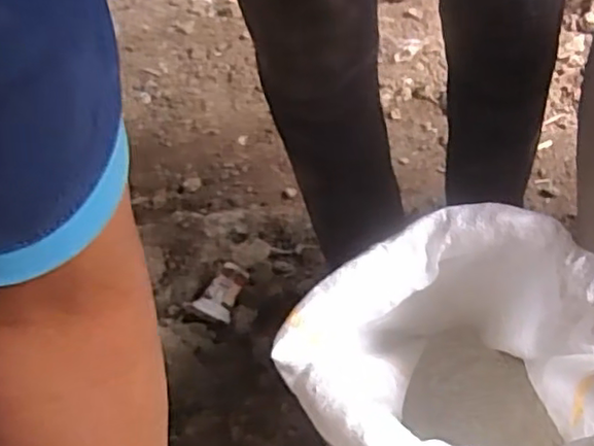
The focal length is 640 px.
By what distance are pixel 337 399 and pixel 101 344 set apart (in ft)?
0.687

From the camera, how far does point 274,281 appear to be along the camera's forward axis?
1.005 metres

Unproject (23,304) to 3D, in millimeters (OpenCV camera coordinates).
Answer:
(-106, 33, 294)

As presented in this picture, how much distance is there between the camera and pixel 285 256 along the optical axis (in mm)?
1045

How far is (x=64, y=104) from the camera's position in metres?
0.255

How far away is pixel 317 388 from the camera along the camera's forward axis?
48.6 centimetres

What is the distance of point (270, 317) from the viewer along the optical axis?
96.8 cm

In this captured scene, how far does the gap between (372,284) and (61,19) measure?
14.28 inches

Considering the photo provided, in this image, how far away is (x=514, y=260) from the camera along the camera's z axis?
55.8 cm

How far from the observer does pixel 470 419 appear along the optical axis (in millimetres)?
687

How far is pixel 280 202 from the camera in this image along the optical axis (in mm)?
1126

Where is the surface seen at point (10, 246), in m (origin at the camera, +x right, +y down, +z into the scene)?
(-0.100, 0.009, 0.267)

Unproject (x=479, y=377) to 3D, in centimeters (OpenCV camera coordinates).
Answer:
(21.3, 18.1, 72.3)

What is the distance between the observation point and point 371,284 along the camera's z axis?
55.5cm
